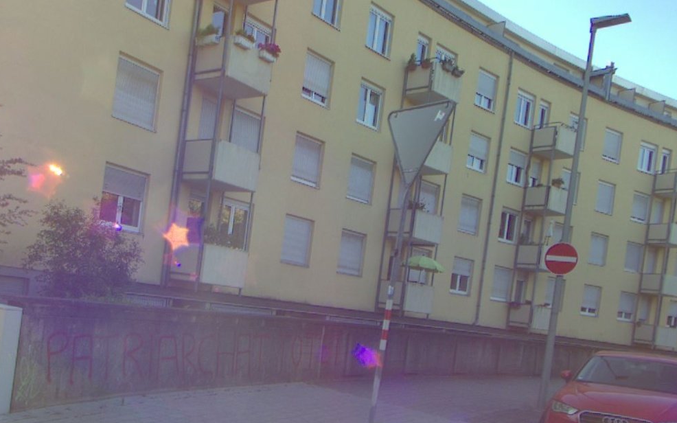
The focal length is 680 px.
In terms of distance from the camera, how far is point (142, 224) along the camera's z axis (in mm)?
18281

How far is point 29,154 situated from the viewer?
49.4 feet

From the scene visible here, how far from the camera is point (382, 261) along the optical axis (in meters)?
27.8

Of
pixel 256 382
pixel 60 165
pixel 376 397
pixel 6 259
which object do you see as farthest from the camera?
pixel 60 165

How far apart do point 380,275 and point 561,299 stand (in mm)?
14359

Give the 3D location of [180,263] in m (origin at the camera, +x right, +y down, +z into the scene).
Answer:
(-4.47, 1.37, 18.73)

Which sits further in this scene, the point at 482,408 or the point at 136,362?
the point at 482,408

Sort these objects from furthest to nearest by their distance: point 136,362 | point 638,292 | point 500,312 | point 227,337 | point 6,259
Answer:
point 638,292 > point 500,312 > point 6,259 > point 227,337 > point 136,362

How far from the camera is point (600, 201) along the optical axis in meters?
39.8

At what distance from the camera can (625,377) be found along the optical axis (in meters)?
11.3

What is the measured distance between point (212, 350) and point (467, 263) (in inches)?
986

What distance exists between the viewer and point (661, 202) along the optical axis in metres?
43.0

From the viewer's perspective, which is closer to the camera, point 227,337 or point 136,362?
point 136,362

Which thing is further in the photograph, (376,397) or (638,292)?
(638,292)

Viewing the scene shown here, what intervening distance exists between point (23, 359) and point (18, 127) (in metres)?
10.3

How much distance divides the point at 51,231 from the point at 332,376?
8106 millimetres

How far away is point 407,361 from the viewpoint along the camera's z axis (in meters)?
14.4

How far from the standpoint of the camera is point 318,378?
37.4 feet

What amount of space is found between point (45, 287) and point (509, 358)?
1229 centimetres

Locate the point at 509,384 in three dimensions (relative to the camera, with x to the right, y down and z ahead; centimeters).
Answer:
(417, 411, 1706)

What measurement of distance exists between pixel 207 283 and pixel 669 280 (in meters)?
31.2

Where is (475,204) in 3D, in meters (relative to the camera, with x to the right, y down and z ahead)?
(6.20, -0.20, 32.92)

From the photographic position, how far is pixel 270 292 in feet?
74.9
